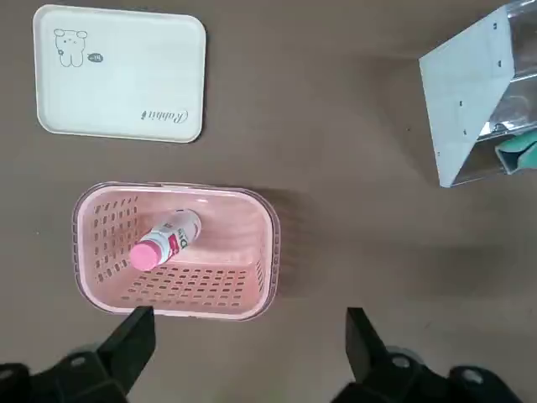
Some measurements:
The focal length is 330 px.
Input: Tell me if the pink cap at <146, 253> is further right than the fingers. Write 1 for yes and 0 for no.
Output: 0
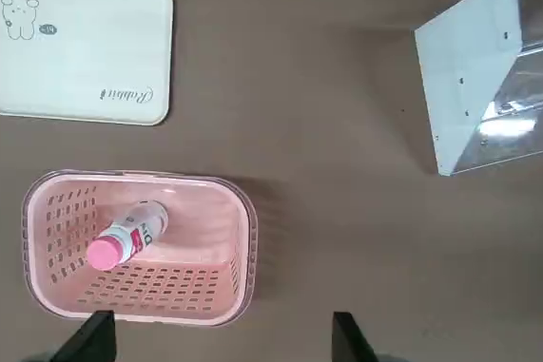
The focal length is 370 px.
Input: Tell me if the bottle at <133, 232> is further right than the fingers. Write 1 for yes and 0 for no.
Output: 0
